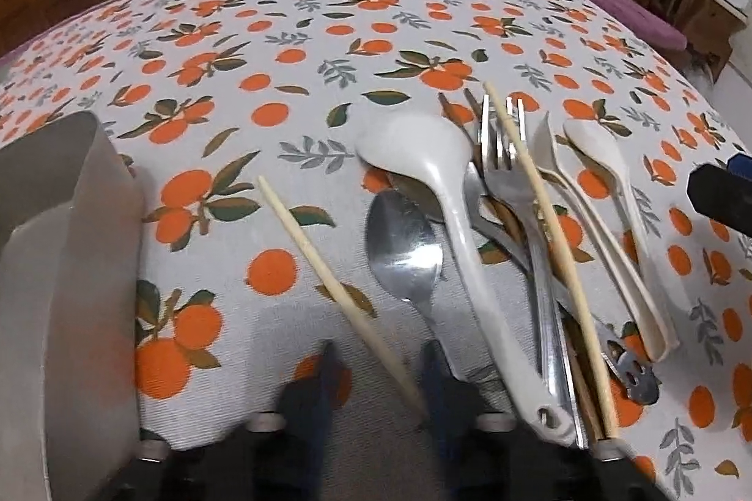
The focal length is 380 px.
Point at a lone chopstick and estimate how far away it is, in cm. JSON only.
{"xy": [339, 295], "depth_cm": 14.3}
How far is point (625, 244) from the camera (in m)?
0.163
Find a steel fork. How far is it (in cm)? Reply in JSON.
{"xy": [510, 173], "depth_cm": 17.1}
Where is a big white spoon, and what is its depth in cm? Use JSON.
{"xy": [455, 209], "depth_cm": 15.1}
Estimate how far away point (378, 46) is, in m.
0.242
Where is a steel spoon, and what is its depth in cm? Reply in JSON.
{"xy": [406, 258], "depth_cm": 14.5}
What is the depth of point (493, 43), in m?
0.260
